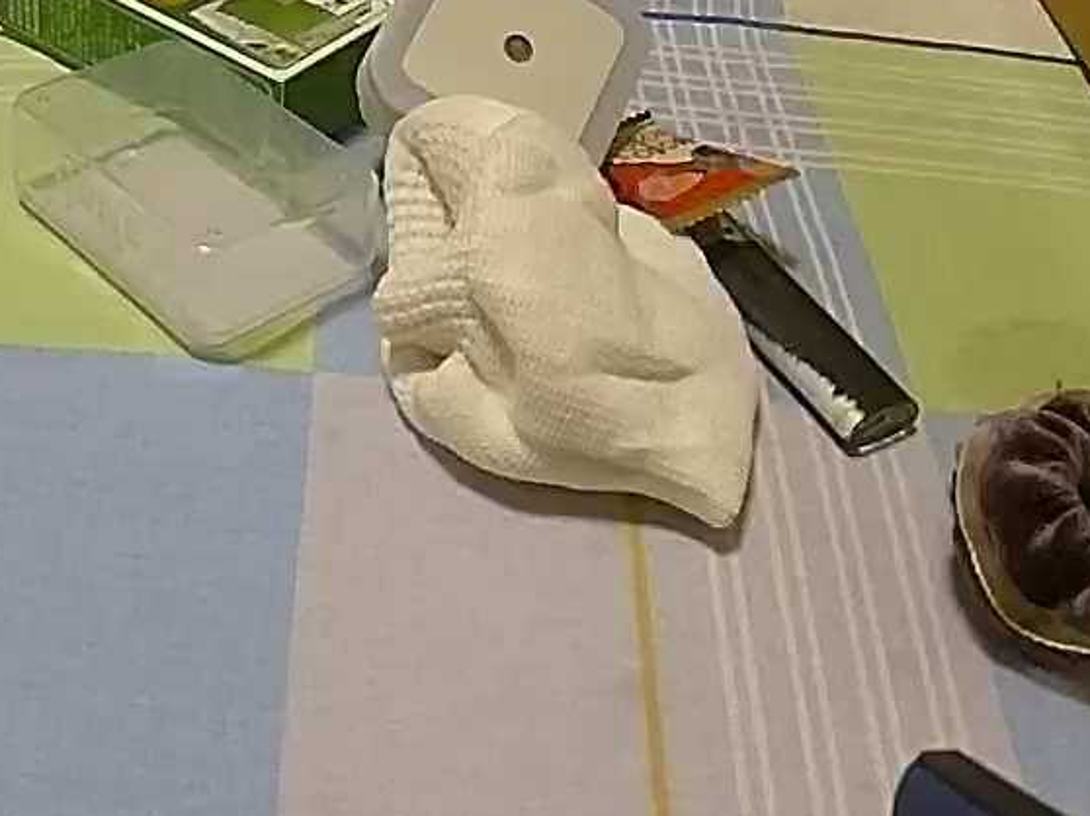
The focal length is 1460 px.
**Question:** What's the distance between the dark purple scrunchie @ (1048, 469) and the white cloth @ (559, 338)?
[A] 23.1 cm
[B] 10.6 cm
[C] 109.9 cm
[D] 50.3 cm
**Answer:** B

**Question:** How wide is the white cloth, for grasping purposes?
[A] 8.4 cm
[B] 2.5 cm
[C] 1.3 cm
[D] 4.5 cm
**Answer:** A

